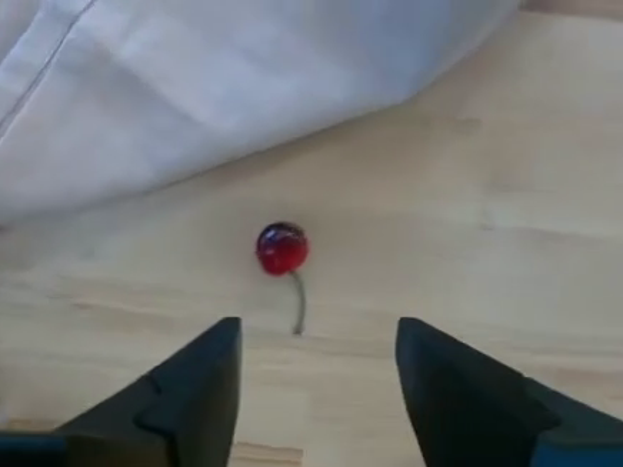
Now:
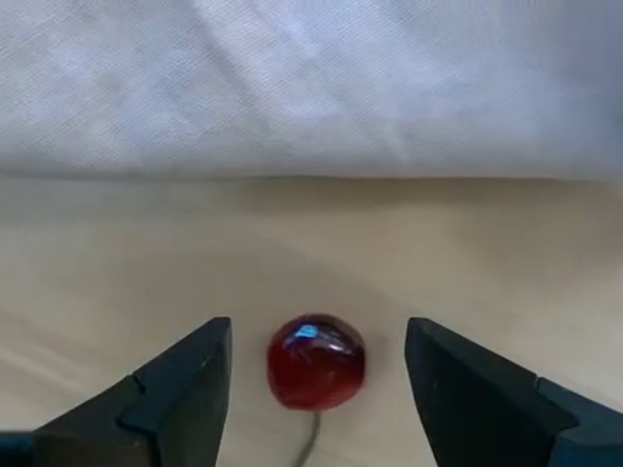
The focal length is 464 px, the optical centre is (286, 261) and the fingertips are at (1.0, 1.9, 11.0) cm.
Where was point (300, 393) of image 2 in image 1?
[279, 264]
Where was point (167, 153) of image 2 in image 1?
[170, 167]
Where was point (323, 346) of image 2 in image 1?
[282, 237]
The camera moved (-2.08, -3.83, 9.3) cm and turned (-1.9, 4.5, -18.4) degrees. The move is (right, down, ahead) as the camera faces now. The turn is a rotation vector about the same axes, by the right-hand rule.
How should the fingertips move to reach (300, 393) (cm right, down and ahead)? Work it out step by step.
Match in image 1: (279, 264)
Lens distortion: small
Without the rotation = (279, 264) rotated by (1.9, -4.5, 18.4) degrees = (245, 241)
Disparity in y = 241 - 393 = -152 px
Pixels from centre = 241 - 261 = -20 px
Depth = (focal length * move down - pixels from centre * move ahead) / disparity = (464 * (-3.83) - (-20) * 9.3) / (-152) = (-1777.12 - (-186)) / (-152) = -1591.12 / (-152) = 10.5 cm
Right of the camera = (x - centre x) * depth / focal length = (300 - 286) * 10.5 / 464 = 0.3 cm
Down from the camera = (y - centre y) * depth / focal length = (393 - 261) * 10.5 / 464 = 3.0 cm
From the fingertips = (right, down, depth) - fingertips = (0.3, 3.0, 10.5) - (1.0, 1.9, 11.0) = (-0.7, 1.1, -0.5) cm
Between the fingers? yes
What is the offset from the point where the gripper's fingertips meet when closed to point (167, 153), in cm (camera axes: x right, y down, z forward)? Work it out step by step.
Match in image 1: (170, 167)
Lens distortion: small
Without the rotation = (170, 167) rotated by (1.9, -4.5, 18.4) degrees = (169, 110)
Disparity in y = 110 - 153 = -43 px
Pixels from centre = 110 - 261 = -151 px
Depth = (focal length * move down - pixels from centre * move ahead) / disparity = (464 * (-3.83) - (-151) * 9.3) / (-43) = (-1777.12 - (-1404.3)) / (-43) = -372.82 / (-43) = 8.7 cm
Right of the camera = (x - centre x) * depth / focal length = (167 - 286) * 8.7 / 464 = -2.2 cm
Down from the camera = (y - centre y) * depth / focal length = (153 - 261) * 8.7 / 464 = -2.0 cm
From the fingertips = (right, down, depth) - fingertips = (-2.2, -2.0, 8.7) - (1.0, 1.9, 11.0) = (-3.2, -3.9, -2.3) cm
Between the fingers? no
